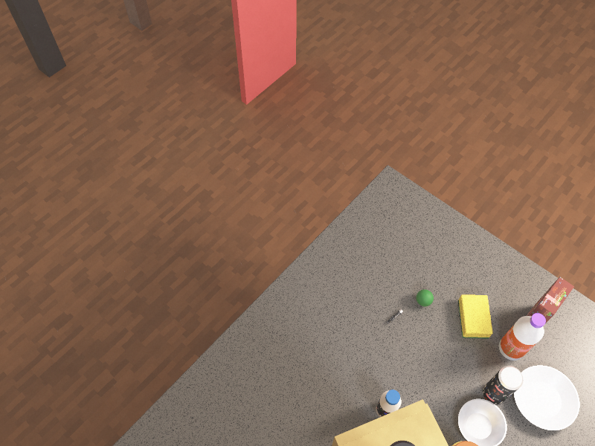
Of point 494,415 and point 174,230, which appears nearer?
point 494,415

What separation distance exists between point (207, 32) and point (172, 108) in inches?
19.87

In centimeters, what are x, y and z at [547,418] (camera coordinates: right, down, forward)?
(57.1, 44.7, 137.6)

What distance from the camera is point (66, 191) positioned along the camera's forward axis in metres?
2.465

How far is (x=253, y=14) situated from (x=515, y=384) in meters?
1.699

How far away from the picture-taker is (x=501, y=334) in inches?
58.41

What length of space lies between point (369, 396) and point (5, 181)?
6.035 feet

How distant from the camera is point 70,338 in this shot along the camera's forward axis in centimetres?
214.6

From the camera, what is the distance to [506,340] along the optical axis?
4.637 ft

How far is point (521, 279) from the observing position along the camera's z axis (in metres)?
1.561

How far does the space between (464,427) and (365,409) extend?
0.224m

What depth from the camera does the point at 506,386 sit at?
1285 millimetres

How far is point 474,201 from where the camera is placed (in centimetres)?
245.8

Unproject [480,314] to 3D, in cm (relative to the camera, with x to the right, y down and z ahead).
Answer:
(44.8, 22.3, 147.3)

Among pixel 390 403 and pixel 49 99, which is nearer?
pixel 390 403

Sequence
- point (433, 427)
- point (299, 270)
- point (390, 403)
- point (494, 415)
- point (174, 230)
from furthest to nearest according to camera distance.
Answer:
point (174, 230) > point (299, 270) > point (494, 415) > point (390, 403) > point (433, 427)

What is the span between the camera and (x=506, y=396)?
1329mm
